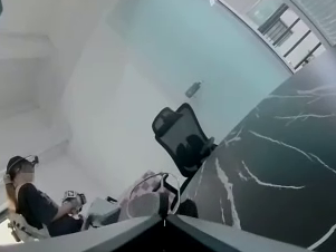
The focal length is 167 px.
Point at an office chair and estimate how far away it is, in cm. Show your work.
Position in the image: (180, 136)
Edges: (166, 151), (201, 125)
Span in the image = √((201 - 166)² + (151 - 125)²) = 44 px
Actual span ≈ 44.5 cm
Depth = focal length × actual span / span in the image = 167 × 44.5 / 44 = 168.9 cm
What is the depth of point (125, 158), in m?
2.347
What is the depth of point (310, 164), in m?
0.200
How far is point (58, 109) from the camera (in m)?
2.606
